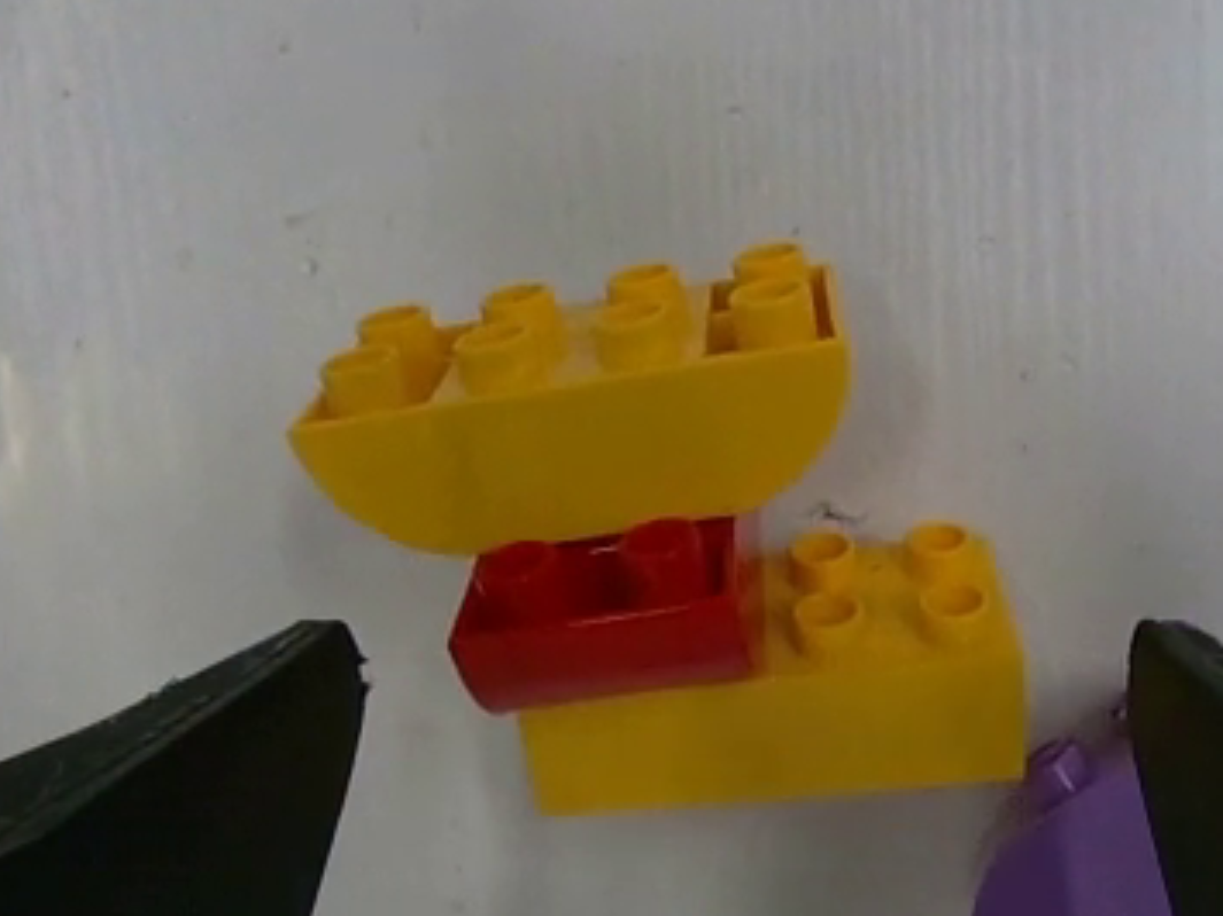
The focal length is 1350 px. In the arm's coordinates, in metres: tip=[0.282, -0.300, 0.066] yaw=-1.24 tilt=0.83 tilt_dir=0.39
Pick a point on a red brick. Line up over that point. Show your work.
Red brick: at (597, 614)
Spot straight below the gripper: (732, 651)
Error right in the image ≈ -0.015 m
Error up in the image ≈ 0.004 m
Image right, in the arm's axes = (cos(yaw), sin(yaw)) = (cos(-1.24), sin(-1.24)) = (0.325, -0.946)
Image up, in the arm's axes = (-sin(yaw), cos(yaw)) = (0.946, 0.325)
Move = error right × image right + error up × image up = -0.015 × (0.325, -0.946) + 0.004 × (0.946, 0.325) = (-0.001, 0.015) m
Target = tip + move = (0.282, -0.300) + (-0.001, 0.015) = (0.281, -0.285) m
Distance to move = √((-0.001)² + 0.015²) = 0.015 m
Lined up before moving (within 0.02 m)? 0.015 < 0.02, so yes
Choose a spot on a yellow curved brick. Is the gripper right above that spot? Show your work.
Yellow curved brick: at (577, 401)
Spot straight below the gripper: (732, 651)
Error right in the image ≈ -0.016 m
Error up in the image ≈ 0.028 m
Image right, in the arm's axes = (cos(yaw), sin(yaw)) = (cos(-1.24), sin(-1.24)) = (0.325, -0.946)
Image up, in the arm's axes = (-sin(yaw), cos(yaw)) = (0.946, 0.325)
Move = error right × image right + error up × image up = -0.016 × (0.325, -0.946) + 0.028 × (0.946, 0.325) = (0.021, 0.024) m
Target = tip + move = (0.282, -0.300) + (0.021, 0.024) = (0.303, -0.276) m
Distance to move = √(0.021² + 0.024²) = 0.032 m
Lined up (within 0.02 m)? 0.032 ≥ 0.02, so no
